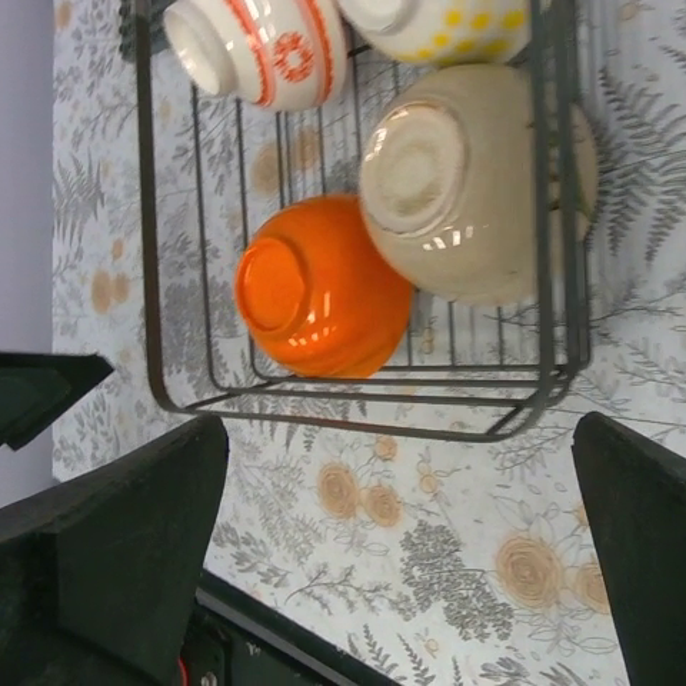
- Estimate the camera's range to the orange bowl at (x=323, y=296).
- 33cm.
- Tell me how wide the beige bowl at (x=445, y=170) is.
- 8cm.
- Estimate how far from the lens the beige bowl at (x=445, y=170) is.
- 26cm.
